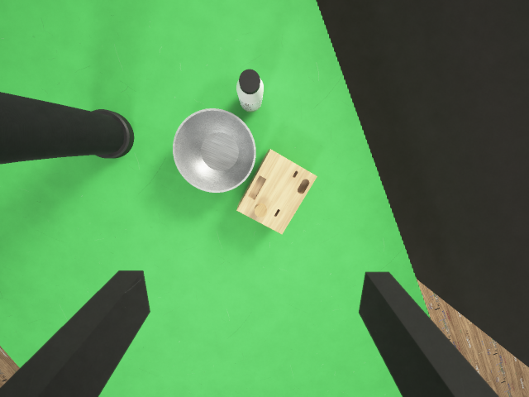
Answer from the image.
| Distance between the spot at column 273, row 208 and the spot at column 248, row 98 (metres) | 0.192 m |
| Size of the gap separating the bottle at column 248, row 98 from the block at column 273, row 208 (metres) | 0.078 m |
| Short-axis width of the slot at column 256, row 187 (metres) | 0.014 m |
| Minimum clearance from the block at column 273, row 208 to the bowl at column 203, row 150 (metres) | 0.011 m |
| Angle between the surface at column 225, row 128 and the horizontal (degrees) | 41 degrees |
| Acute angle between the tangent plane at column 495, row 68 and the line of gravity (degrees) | 0 degrees |
